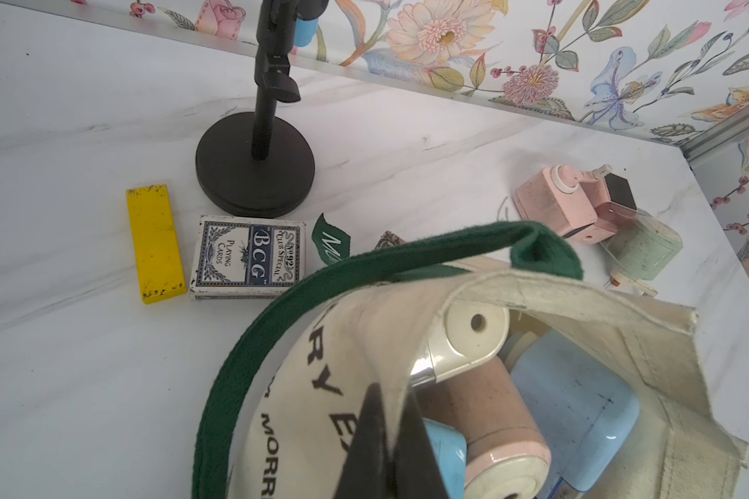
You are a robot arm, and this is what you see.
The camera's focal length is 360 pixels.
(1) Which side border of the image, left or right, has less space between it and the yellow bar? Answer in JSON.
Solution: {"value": "left"}
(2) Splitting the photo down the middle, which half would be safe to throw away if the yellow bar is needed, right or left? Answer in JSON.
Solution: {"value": "right"}
